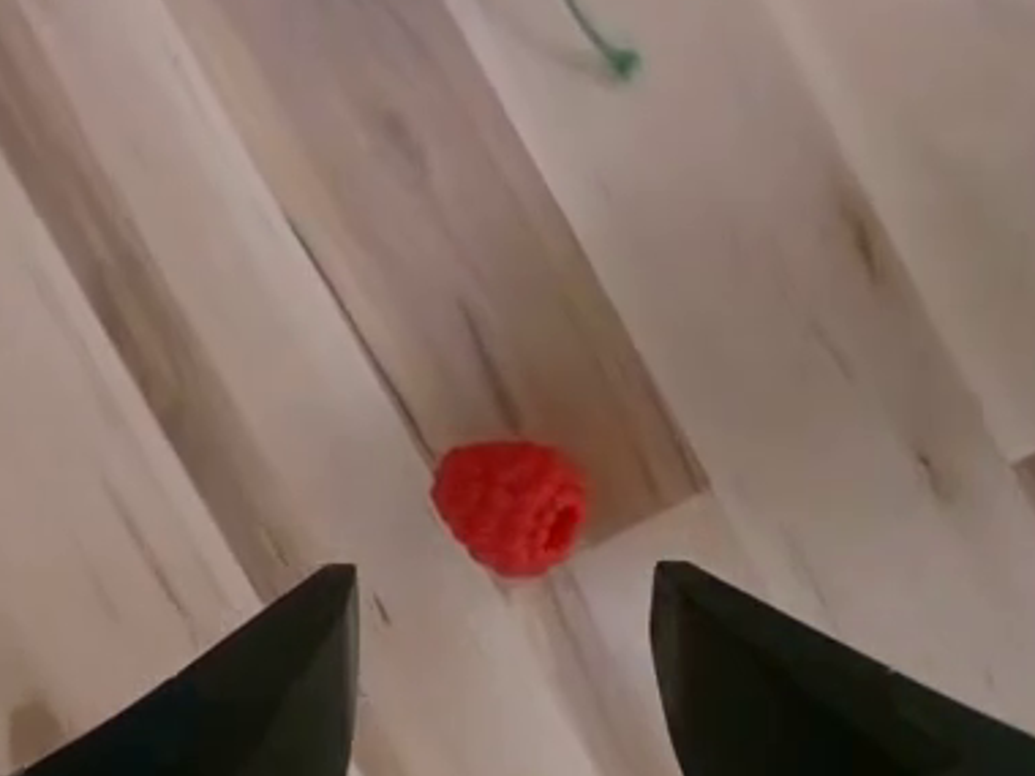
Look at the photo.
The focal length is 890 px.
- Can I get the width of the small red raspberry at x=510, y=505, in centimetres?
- about 2.5 cm
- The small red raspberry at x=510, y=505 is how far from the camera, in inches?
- about 5.7 in
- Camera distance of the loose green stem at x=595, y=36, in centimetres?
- about 14.9 cm
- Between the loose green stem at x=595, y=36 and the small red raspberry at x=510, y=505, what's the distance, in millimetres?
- about 80 mm
